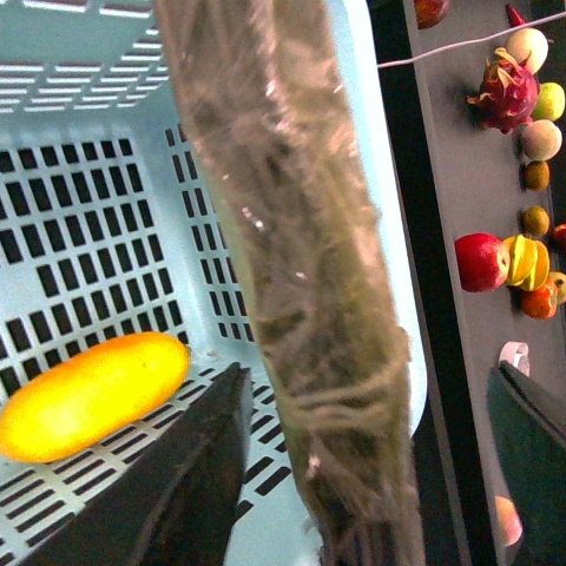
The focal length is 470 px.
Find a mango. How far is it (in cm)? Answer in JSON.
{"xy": [91, 395], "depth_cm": 28.8}
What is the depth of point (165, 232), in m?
0.371
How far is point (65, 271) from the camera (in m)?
0.322
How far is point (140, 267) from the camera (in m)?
0.359
